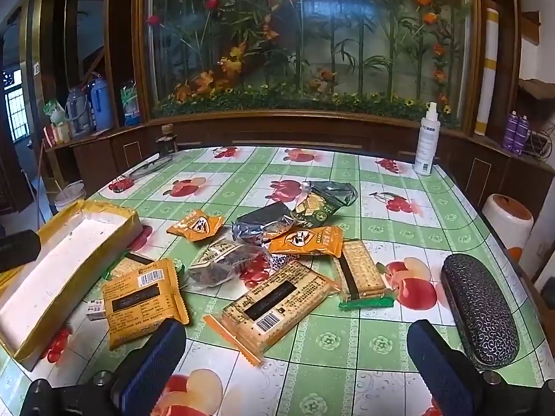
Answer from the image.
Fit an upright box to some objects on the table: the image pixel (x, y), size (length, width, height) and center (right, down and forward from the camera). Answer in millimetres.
cracker package: [257, 320], [121, 61, 22], [-3, 97, 245] mm
clear plastic snack bag: [224, 260], [99, 37, 40], [-59, 65, 286] mm

